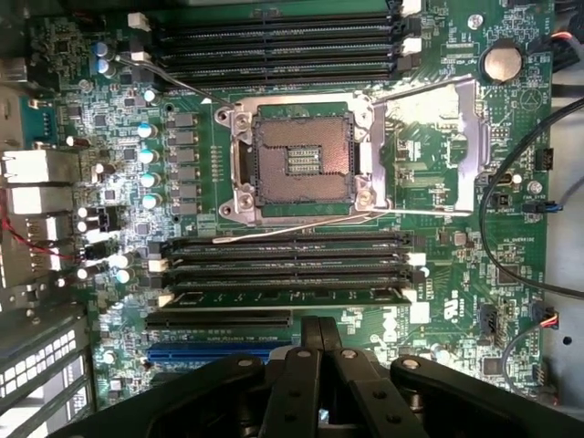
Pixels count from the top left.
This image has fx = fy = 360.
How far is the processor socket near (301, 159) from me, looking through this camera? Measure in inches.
8.4 in
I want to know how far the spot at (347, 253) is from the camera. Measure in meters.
0.216 m
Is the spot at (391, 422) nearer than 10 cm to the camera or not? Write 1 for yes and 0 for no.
1
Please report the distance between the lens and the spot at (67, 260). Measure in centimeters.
21.7 cm
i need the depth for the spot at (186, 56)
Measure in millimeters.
210 mm
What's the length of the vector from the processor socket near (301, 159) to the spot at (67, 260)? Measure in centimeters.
15.5 cm
